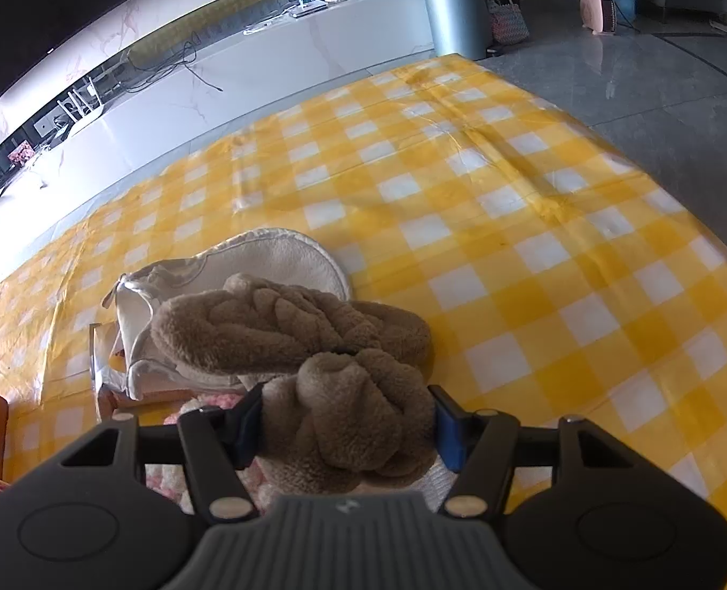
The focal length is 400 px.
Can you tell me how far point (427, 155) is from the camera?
0.33 metres

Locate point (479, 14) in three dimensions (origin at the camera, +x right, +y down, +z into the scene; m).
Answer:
(0.445, -1.053, 1.187)

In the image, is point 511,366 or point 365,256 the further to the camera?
point 365,256

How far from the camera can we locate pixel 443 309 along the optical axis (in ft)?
0.77

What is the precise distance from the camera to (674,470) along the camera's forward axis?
14.2 cm

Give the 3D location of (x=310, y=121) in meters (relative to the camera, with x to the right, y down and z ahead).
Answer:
(-0.058, -0.195, 0.418)

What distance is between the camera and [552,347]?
20.2 centimetres

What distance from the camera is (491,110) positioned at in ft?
1.14

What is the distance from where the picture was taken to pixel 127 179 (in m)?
1.44

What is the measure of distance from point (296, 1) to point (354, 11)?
0.33 m

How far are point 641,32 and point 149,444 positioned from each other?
2411mm

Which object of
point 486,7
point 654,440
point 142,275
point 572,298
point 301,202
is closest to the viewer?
point 654,440

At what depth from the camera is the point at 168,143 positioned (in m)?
1.44

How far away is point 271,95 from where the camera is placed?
1442 millimetres

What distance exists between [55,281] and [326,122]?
37.1 centimetres

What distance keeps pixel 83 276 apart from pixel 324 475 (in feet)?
1.29

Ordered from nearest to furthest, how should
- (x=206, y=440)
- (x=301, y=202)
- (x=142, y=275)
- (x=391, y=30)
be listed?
(x=206, y=440) → (x=142, y=275) → (x=301, y=202) → (x=391, y=30)

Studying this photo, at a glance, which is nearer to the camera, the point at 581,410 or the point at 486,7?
the point at 581,410

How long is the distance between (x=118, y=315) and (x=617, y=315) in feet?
1.05

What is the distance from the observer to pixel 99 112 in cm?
127.9

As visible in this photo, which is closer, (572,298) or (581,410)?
(581,410)

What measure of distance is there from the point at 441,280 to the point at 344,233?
0.280 feet

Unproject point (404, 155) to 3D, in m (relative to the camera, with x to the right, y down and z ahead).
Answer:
(0.036, -0.121, 0.333)
